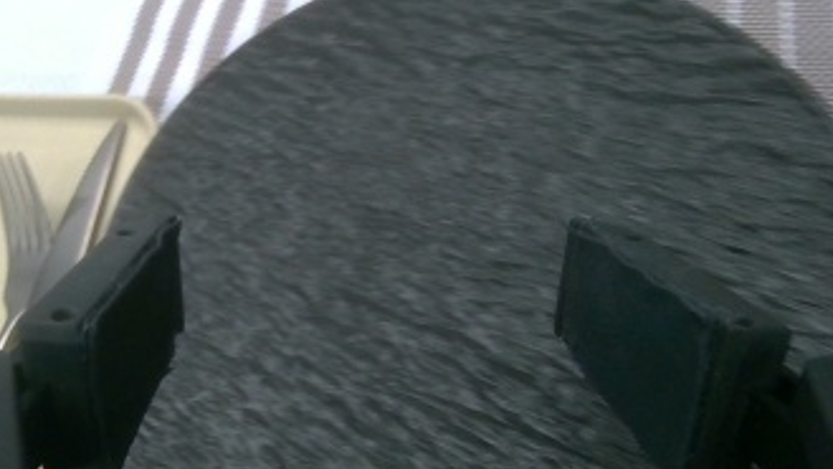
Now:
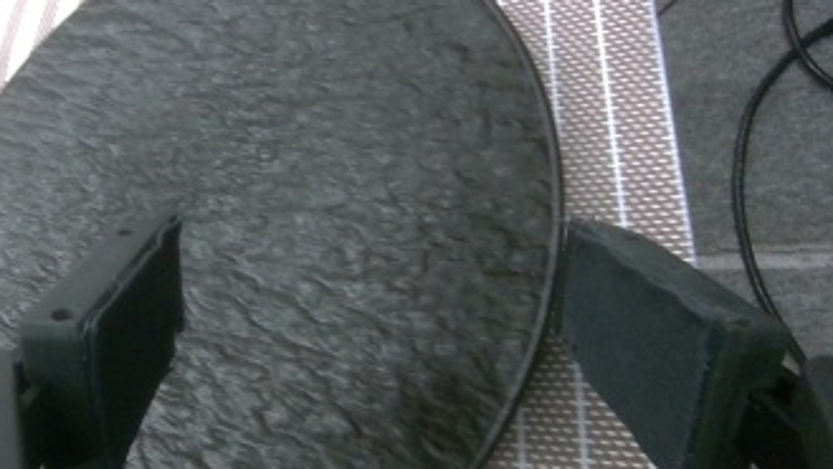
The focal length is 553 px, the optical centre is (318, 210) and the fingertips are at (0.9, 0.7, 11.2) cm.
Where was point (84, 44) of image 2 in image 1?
[297, 50]
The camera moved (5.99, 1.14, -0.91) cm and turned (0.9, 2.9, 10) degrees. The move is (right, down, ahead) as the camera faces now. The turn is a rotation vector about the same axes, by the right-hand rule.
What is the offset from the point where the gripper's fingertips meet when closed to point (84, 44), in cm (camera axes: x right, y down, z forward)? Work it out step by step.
Same point in image 1: (297, 50)
Lens distortion: small
Corrected for the turn = (297, 50) rotated by (-0.9, -2.9, -10) degrees = (242, 67)
Shift in x = 242 - 84 = 158 px
Pixels from centre = 242 - 318 = -76 px
Depth = (focal length * move right - pixels from centre * move ahead) / shift = (553 * 5.99 - (-76) * (-0.91)) / 158 = (3312.47 - 69.16) / 158 = 3243.31 / 158 = 20.5 cm
Right of the camera = (x - centre x) * depth / focal length = (84 - 318) * 20.5 / 553 = -8.7 cm
Down from the camera = (y - centre y) * depth / focal length = (44 - 210) * 20.5 / 553 = -6.2 cm
Offset = (right, down, depth) - fingertips = (-8.7, -6.2, 20.5) - (0.9, 0.7, 11.2) = (-9.6, -6.9, 9.3) cm
Between the fingers? no
